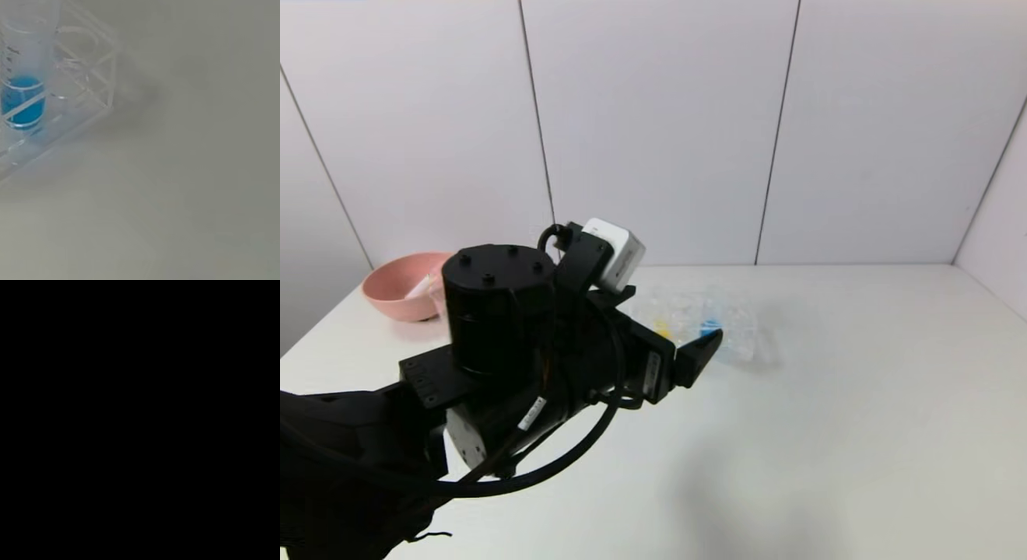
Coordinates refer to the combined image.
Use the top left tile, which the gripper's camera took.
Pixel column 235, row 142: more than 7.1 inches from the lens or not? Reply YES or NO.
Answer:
YES
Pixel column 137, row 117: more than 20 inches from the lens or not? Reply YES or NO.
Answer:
NO
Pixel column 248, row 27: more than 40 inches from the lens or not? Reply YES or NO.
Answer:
NO
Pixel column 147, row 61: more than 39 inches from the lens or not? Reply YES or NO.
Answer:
NO
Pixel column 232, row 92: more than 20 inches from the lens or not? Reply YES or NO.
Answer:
NO
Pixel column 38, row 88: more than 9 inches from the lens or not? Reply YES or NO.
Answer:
YES
